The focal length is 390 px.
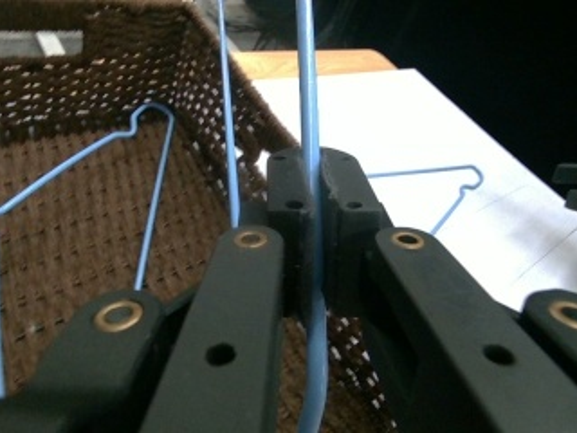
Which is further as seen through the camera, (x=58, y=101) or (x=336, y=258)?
(x=58, y=101)

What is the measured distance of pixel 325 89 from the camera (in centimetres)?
58.4

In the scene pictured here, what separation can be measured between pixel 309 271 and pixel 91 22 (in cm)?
30.6

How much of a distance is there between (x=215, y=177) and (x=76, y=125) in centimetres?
13.6

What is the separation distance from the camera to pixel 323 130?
0.509m

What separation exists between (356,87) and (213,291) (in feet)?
2.014

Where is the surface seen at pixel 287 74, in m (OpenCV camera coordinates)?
(-0.002, -0.222, 0.611)

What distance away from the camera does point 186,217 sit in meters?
0.334

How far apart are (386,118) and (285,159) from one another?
0.520m

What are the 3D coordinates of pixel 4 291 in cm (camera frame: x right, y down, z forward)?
(-18.2, 4.8, 24.4)

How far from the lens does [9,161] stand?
305mm

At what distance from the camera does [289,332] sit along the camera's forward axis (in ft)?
0.987

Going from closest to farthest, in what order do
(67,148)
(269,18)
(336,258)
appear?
(336,258), (67,148), (269,18)

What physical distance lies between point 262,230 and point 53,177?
0.950 ft

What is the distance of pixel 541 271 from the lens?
19.10 inches

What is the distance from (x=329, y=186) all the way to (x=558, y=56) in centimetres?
117.1

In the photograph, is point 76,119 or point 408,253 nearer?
point 408,253

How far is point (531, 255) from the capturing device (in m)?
0.500

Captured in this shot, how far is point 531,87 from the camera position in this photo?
3.392 feet

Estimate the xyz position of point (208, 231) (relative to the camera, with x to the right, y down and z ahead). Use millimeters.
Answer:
(-69, 13, 334)

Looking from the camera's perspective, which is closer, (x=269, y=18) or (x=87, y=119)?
(x=87, y=119)

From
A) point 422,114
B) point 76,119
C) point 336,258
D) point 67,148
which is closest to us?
point 336,258

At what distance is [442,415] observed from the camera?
0.181ft
